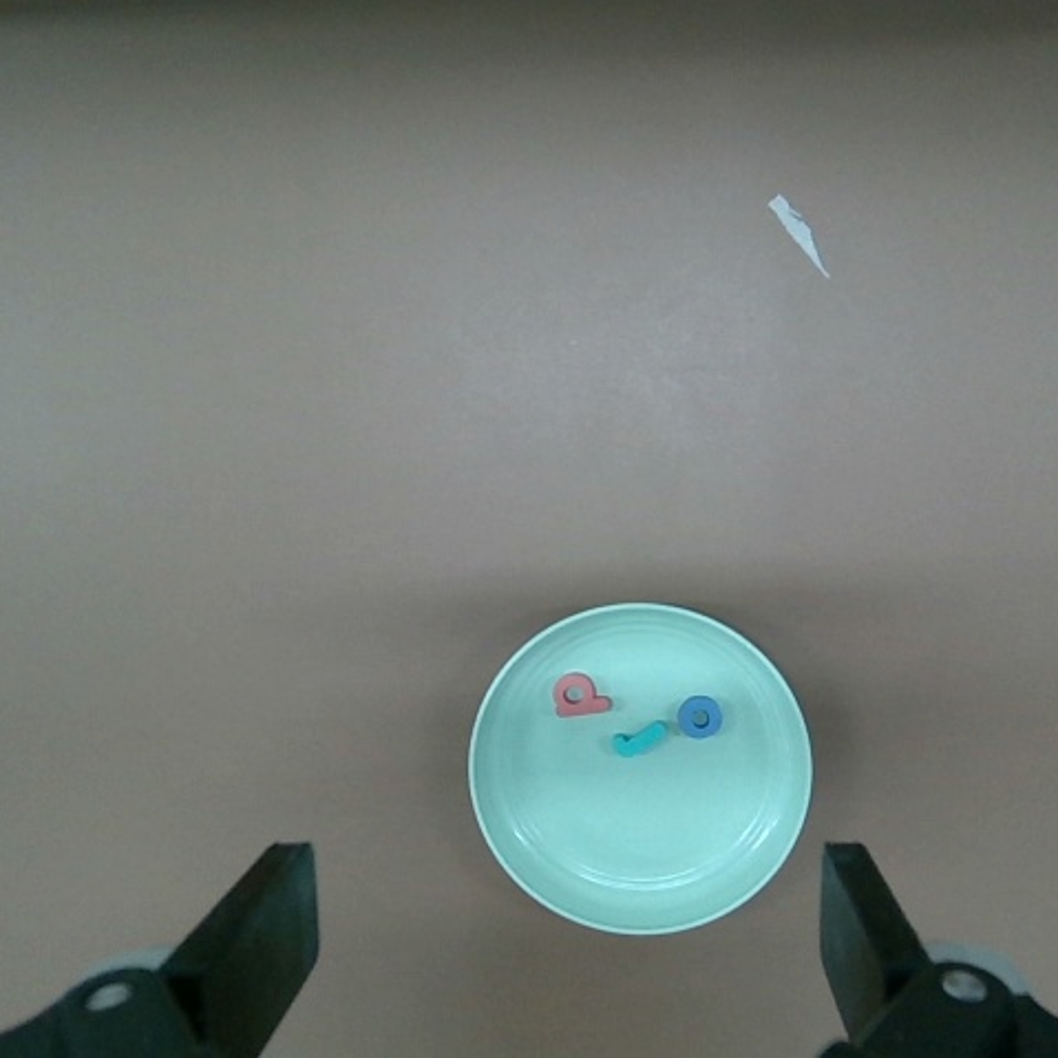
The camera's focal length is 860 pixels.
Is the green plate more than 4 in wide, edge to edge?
yes
